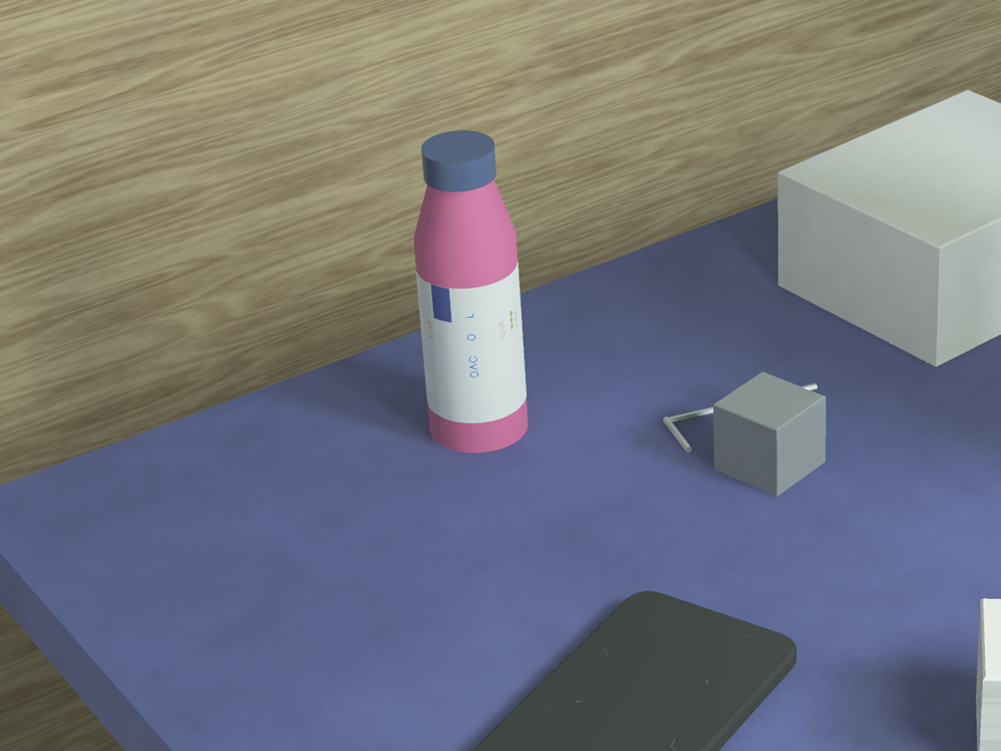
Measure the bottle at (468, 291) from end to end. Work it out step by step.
True span ~ 13.9 cm
Edges: (456, 130), (480, 451)
Span in pixels = sqrt((480 - 456)**2 + (451 - 130)**2) = 322 px
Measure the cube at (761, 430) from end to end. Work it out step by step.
True span ~ 5.2 cm
Edges: (713, 411), (825, 456)
Span in pixels = sqrt((825 - 713)**2 + (456 - 411)**2) = 121 px
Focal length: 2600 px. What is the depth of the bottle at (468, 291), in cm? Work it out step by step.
Distance = focal length * true span / span in pixels = 2600 * 13.9 / 322 = 112.2 cm
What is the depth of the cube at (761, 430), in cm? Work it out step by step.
Distance = focal length * true span / span in pixels = 2600 * 5.2 / 121 = 111.7 cm
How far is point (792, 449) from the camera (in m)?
1.06
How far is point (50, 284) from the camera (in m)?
1.46
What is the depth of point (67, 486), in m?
1.10
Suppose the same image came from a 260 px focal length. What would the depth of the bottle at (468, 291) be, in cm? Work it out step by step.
Distance = focal length * true span / span in pixels = 260 * 13.9 / 322 = 11.2 cm
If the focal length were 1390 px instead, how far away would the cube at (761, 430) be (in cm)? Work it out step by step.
Distance = focal length * true span / span in pixels = 1390 * 5.2 / 121 = 59.7 cm
